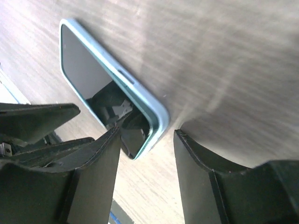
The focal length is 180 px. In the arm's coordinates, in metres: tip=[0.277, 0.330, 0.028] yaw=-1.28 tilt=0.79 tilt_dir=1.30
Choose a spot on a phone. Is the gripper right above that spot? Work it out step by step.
Phone: at (108, 93)
Spot straight below the gripper: (149, 131)
Offset right in the picture ≈ -0.057 m
Offset up in the picture ≈ 0.017 m
Picture right, in the arm's axes = (cos(yaw), sin(yaw)) = (cos(-1.28), sin(-1.28)) = (0.287, -0.958)
Picture up, in the arm's axes = (-sin(yaw), cos(yaw)) = (0.958, 0.287)
Move = offset right × picture right + offset up × picture up = -0.057 × (0.287, -0.958) + 0.017 × (0.958, 0.287) = (0.000, 0.059) m
New position = tip + move = (0.277, 0.330) + (0.000, 0.059) = (0.277, 0.389) m
Length of the move = √(0.000² + 0.059²) = 0.059 m
Lined up (within 0.02 m)? 0.059 ≥ 0.02, so no
